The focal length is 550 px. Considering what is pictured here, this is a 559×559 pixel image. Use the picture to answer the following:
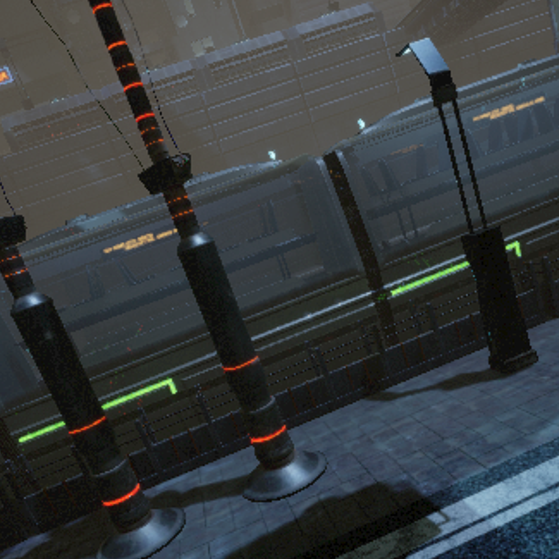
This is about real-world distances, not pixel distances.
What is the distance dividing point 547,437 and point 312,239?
23.2 feet

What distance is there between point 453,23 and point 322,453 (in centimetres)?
3118

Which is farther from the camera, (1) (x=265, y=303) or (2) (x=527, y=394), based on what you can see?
(1) (x=265, y=303)

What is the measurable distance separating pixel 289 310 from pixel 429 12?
28.5 metres

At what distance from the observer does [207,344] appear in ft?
37.5

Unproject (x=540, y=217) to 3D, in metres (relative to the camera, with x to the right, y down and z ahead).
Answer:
(5.97, -1.30, 12.76)

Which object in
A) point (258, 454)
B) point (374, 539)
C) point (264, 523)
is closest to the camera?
point (374, 539)

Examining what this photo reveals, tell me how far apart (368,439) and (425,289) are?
15.1 feet

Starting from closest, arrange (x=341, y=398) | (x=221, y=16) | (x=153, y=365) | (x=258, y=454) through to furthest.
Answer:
1. (x=258, y=454)
2. (x=341, y=398)
3. (x=153, y=365)
4. (x=221, y=16)

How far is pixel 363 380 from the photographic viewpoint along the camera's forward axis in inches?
418

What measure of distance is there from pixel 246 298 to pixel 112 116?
26.3 meters

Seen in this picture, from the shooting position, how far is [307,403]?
10416 mm

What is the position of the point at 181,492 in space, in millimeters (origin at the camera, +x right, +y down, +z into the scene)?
(-1710, 3766, 9200)

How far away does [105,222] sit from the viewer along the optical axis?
1197cm

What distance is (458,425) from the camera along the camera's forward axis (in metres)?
8.16

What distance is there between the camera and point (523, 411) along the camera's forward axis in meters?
7.89

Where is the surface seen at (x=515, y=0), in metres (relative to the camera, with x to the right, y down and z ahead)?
(15.33, -17.58, 38.52)

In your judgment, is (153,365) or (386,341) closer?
(153,365)

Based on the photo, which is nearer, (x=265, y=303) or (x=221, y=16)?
(x=265, y=303)

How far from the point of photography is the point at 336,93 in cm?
3651

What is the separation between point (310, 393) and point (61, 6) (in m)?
42.8

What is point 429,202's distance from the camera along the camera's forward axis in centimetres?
1959

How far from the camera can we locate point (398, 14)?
4864 centimetres
